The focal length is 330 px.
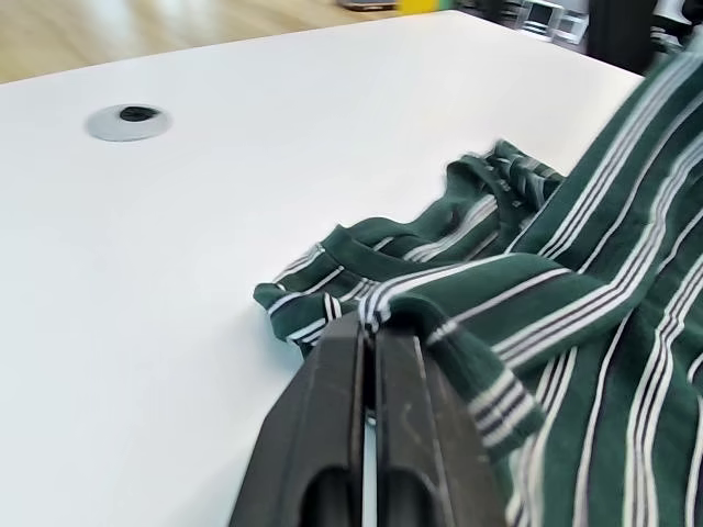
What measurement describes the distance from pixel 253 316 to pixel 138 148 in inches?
7.07

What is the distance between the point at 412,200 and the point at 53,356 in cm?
23.3

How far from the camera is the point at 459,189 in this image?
0.240 m

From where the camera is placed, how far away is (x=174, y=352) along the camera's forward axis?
160 millimetres

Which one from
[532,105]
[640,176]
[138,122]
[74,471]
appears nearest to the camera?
[74,471]

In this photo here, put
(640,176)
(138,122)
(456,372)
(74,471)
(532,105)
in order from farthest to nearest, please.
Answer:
(532,105)
(138,122)
(640,176)
(74,471)
(456,372)

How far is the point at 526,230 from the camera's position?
208 millimetres

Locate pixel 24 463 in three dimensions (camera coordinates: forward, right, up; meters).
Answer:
(0.125, -0.129, -0.068)

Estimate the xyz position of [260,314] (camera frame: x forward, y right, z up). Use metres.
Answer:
(0.179, -0.054, -0.015)

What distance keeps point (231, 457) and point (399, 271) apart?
115 mm

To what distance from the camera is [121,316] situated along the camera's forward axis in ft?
0.550

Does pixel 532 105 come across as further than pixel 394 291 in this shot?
Yes

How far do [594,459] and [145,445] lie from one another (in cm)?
17.7

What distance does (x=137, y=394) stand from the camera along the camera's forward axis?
14.7 centimetres

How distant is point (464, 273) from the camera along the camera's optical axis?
116 mm

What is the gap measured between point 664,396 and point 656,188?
12.7cm

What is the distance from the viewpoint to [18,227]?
19.3cm

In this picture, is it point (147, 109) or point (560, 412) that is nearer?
point (560, 412)

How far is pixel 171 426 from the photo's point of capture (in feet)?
0.462

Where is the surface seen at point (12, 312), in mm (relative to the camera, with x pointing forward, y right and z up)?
(161, -171, -12)

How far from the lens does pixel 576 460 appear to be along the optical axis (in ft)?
0.414

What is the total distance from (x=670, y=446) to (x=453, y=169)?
0.212 meters

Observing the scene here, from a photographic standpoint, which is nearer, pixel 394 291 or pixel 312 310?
pixel 394 291
